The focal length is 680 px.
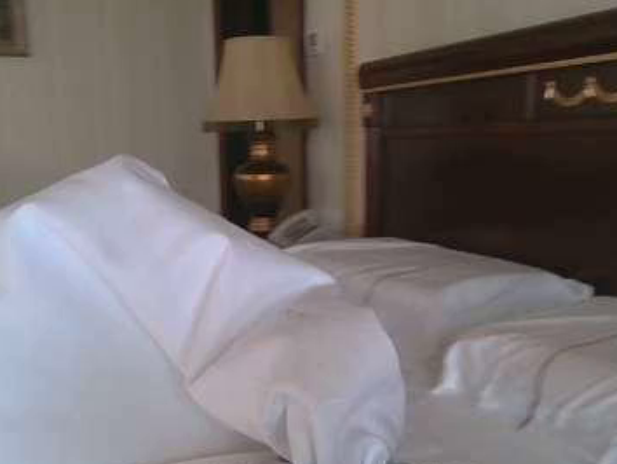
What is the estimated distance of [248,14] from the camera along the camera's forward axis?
142.25 inches

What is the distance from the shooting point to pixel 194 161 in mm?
3782

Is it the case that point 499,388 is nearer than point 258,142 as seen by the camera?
Yes

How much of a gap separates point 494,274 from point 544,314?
305mm

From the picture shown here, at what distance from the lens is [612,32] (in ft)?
4.341

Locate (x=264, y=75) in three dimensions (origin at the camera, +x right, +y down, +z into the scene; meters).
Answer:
(-0.155, -0.540, 2.445)

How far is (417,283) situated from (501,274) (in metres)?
0.178

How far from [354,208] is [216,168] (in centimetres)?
160.5

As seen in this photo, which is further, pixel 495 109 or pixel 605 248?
pixel 495 109

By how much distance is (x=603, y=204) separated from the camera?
137.5cm

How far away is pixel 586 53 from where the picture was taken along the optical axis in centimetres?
138.7

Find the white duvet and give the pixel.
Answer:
(321, 417)

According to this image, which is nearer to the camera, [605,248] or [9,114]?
[605,248]

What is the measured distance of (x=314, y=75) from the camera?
2649mm

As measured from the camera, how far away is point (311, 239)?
222.8 cm

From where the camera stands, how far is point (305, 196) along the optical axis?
9.180 ft

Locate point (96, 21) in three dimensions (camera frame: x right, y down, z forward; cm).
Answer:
(-105.9, -104.6, 350.4)

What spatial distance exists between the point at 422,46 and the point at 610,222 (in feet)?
2.801
